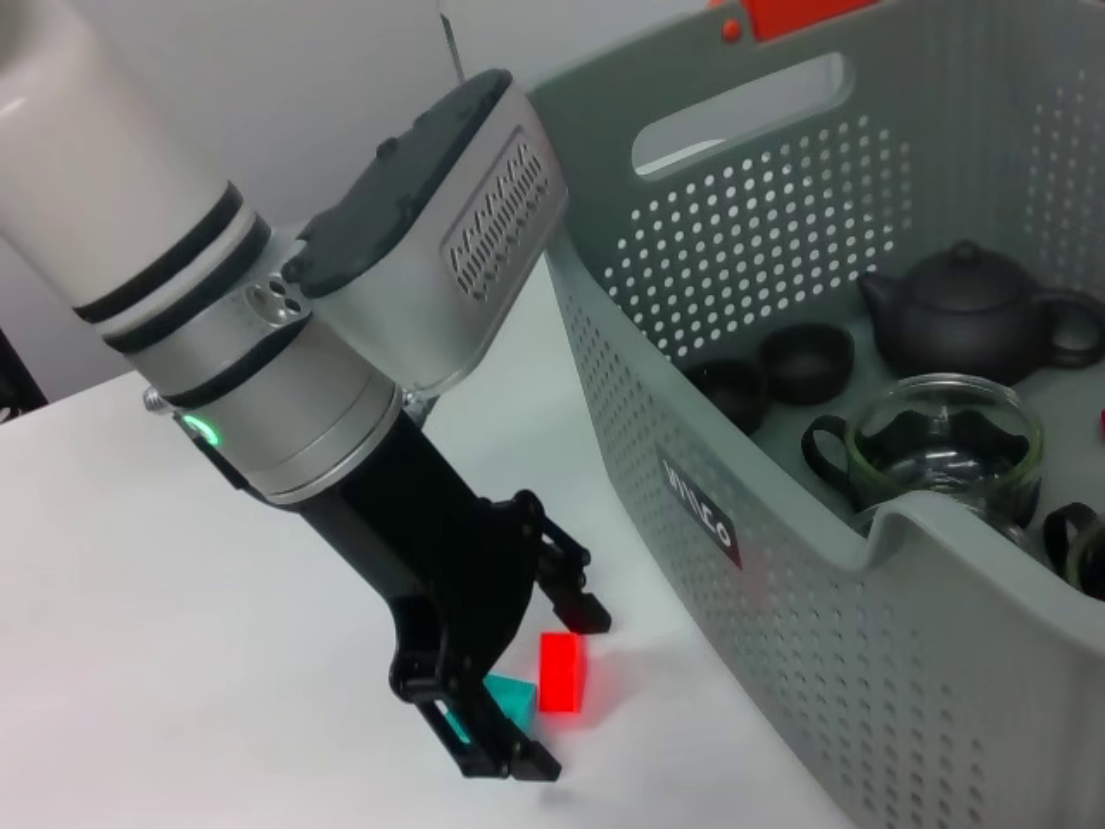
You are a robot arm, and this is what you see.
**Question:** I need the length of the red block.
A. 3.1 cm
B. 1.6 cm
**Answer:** A

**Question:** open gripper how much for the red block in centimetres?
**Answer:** 1.8 cm

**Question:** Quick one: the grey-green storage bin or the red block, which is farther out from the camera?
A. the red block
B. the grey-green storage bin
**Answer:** A

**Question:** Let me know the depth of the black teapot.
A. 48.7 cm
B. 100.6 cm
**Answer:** A

